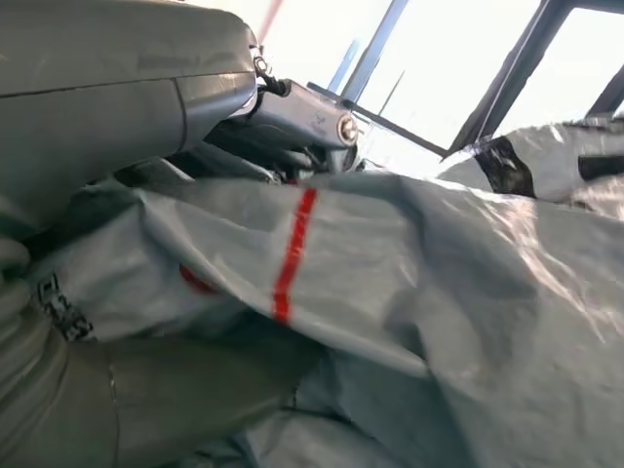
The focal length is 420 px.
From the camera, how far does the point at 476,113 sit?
2.479 m

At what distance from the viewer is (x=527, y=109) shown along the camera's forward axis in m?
2.335

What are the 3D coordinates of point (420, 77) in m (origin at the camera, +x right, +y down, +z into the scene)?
(0.710, -1.022, 2.736)

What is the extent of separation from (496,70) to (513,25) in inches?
10.46

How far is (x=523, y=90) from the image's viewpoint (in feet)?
7.724

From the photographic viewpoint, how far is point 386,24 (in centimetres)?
280.7

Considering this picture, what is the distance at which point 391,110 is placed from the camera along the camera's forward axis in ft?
9.274

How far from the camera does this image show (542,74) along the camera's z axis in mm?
2301

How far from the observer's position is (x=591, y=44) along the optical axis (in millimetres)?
2165

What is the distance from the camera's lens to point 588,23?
2.184 metres

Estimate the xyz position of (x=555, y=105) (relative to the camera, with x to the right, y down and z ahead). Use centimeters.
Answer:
(131.3, -69.2, 224.7)

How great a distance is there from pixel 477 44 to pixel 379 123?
742 millimetres

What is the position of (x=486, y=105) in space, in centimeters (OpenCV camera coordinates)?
(102.1, -75.2, 245.2)

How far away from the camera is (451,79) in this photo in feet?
8.568
